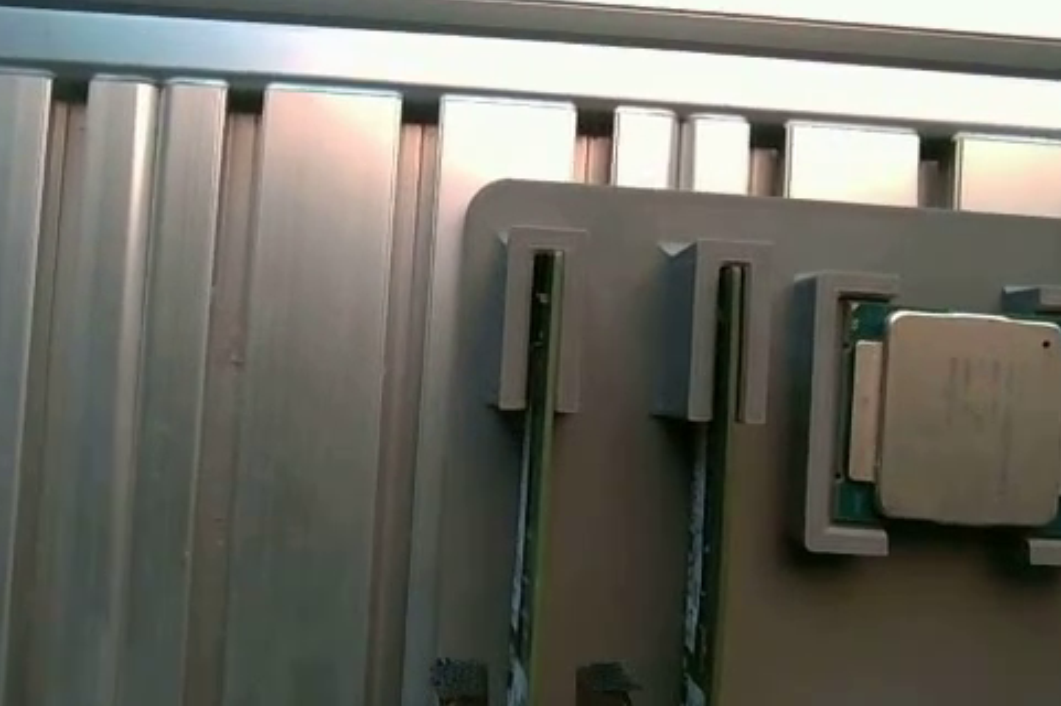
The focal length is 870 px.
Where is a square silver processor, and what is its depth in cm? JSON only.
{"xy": [971, 382], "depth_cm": 17.6}
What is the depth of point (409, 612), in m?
0.193
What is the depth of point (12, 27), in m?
0.197
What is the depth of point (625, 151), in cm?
20.0
